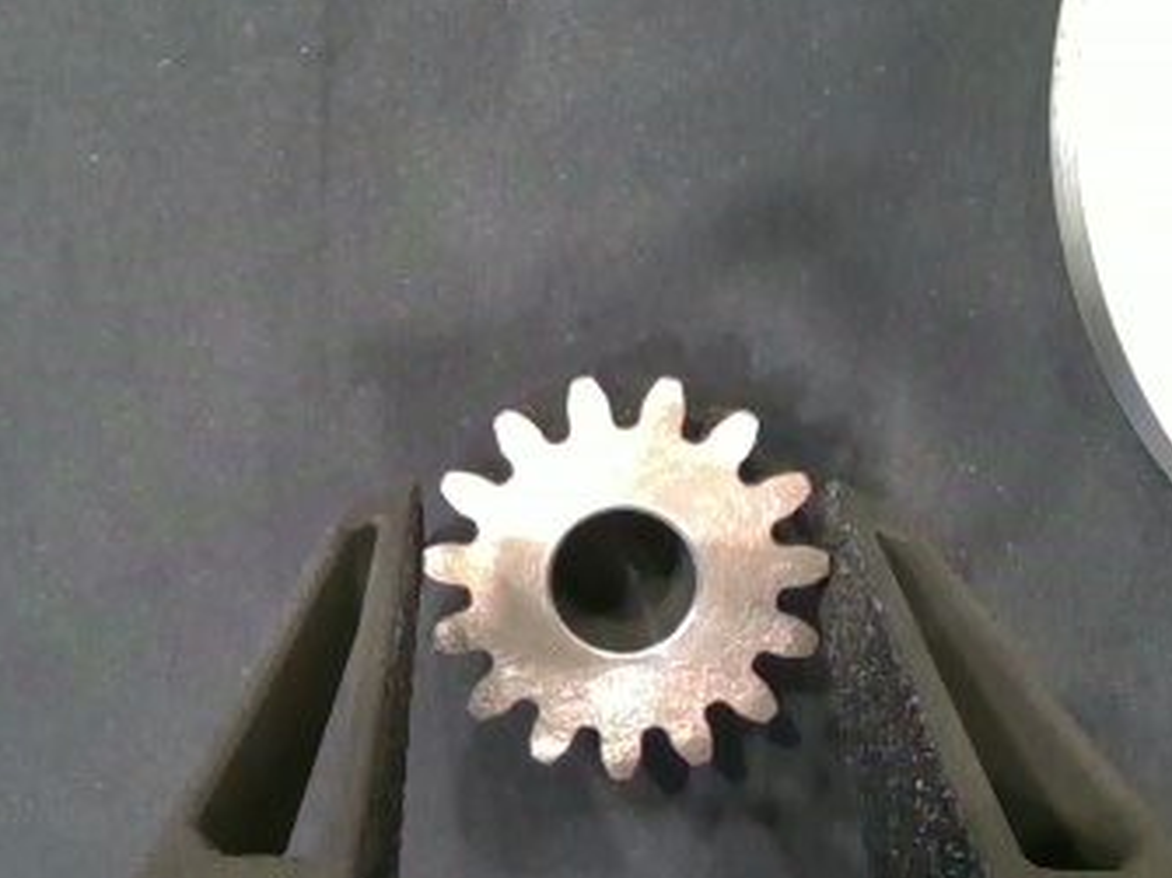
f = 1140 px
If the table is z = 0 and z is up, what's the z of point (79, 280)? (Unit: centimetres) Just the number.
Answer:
0.0
